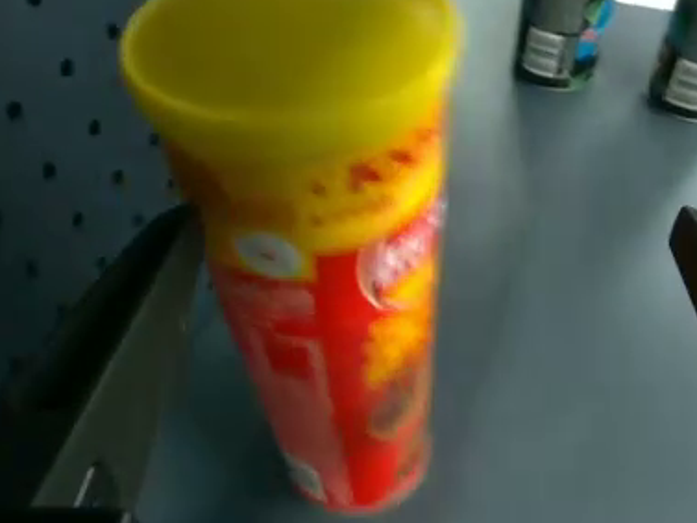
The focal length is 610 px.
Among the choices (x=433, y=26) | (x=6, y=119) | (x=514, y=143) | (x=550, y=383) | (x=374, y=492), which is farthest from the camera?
(x=514, y=143)

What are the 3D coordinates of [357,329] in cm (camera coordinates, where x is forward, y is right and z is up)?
(16.0, 0.3, -1.8)

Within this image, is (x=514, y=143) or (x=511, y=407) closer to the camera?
(x=511, y=407)

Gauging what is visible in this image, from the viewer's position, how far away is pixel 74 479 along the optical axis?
0.252ft

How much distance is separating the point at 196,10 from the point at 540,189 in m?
0.30

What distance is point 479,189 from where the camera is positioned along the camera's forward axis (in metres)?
0.39

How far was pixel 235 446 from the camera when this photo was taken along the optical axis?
0.29 metres

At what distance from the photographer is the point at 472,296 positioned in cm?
33.3

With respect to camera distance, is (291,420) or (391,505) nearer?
(291,420)

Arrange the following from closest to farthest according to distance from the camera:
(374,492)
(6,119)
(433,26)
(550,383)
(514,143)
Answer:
(433,26) → (6,119) → (374,492) → (550,383) → (514,143)

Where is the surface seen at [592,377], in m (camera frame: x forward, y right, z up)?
(0.291, 0.121, -0.058)

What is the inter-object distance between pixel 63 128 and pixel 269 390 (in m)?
0.12

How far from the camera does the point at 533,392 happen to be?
290mm

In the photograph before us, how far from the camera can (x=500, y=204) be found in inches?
14.92

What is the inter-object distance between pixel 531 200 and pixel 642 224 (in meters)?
0.07

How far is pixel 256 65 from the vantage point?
0.12 m

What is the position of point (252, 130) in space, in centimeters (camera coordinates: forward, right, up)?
(10.9, -1.7, 2.3)

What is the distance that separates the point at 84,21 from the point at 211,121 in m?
0.14

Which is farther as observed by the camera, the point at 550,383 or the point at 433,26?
the point at 550,383

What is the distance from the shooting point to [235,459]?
28.6cm

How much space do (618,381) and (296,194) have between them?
231 millimetres

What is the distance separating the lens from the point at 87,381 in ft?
0.28

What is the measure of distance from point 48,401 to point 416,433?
0.563ft
